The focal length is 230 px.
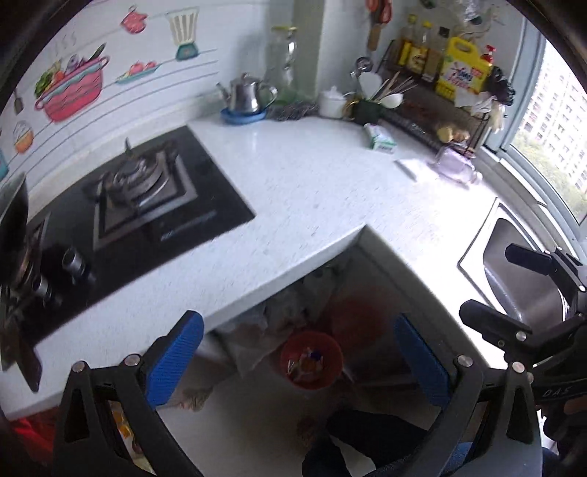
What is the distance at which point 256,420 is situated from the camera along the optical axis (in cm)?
72.4

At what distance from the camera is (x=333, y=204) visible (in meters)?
0.351

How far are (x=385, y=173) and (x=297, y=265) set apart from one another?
0.945 feet

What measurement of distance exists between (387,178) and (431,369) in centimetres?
41.4

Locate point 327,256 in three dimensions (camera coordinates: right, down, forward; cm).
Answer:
(4.5, 1.6, 32.7)

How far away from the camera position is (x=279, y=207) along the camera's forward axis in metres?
0.340

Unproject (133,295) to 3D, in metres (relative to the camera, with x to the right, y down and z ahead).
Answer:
(-0.216, 0.065, 0.234)

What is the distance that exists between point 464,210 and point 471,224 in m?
0.038

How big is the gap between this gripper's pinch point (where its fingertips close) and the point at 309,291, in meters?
0.587

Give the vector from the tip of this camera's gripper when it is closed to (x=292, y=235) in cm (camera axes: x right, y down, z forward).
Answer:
(-0.6, -5.0, 18.0)

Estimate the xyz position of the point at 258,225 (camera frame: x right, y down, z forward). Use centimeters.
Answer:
(-5.4, -2.9, 31.5)

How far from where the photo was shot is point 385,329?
439 millimetres

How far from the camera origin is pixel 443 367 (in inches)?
2.43

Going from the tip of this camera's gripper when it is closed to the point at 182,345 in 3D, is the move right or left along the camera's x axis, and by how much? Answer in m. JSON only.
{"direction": "left", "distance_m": 0.050}

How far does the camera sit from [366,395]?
0.799 metres

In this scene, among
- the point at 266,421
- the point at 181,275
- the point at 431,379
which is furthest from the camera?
the point at 266,421

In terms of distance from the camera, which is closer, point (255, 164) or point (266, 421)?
point (255, 164)

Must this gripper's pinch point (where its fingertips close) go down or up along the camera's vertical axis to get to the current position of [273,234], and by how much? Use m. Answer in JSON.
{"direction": "up", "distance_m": 0.051}

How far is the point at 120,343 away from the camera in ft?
0.642

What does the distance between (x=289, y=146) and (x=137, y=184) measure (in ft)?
1.034

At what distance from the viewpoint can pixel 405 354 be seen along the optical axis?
88 millimetres

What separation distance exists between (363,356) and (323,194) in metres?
0.516

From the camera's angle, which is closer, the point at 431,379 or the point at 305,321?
the point at 431,379

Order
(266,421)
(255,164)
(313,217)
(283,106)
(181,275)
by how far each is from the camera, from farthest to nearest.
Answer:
(266,421) → (283,106) → (255,164) → (313,217) → (181,275)

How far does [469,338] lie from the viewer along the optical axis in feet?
0.754

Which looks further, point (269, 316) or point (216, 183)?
point (269, 316)

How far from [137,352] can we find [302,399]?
2.727 feet
